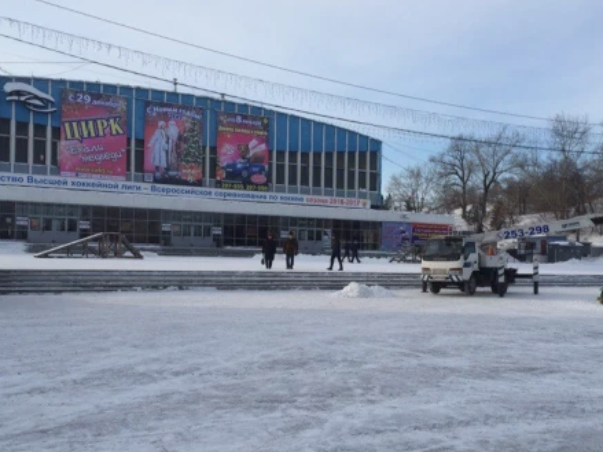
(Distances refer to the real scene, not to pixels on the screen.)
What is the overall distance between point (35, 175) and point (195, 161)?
40.8 ft

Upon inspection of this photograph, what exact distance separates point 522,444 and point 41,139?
48.6 metres

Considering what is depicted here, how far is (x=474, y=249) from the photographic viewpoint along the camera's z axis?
21372mm

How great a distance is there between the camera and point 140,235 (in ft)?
158

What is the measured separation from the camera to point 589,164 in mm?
66530

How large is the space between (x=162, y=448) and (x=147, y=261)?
91.0 ft

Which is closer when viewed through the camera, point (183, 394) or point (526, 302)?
point (183, 394)

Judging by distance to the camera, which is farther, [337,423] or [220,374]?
[220,374]

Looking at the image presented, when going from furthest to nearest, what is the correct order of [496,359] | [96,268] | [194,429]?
1. [96,268]
2. [496,359]
3. [194,429]

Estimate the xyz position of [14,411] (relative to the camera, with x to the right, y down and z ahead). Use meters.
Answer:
(-2.78, 1.80, 6.10)

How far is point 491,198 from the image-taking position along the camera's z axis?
259 feet

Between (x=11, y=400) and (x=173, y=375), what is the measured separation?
1.92m

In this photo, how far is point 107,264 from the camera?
27620 mm

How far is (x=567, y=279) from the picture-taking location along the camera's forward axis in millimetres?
30275

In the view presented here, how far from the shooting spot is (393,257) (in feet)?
150

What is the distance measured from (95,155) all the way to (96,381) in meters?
44.1

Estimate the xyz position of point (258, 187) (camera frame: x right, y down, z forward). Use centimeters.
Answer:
(-367, -331, 5492)

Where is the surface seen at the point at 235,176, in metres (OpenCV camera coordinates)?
(-5.61, -4.19, 54.17)

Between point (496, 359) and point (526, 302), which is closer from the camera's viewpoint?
point (496, 359)

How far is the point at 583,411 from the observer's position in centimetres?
634

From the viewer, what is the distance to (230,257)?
142 feet

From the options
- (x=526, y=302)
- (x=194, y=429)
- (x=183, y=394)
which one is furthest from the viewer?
(x=526, y=302)

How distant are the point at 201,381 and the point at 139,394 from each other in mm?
908
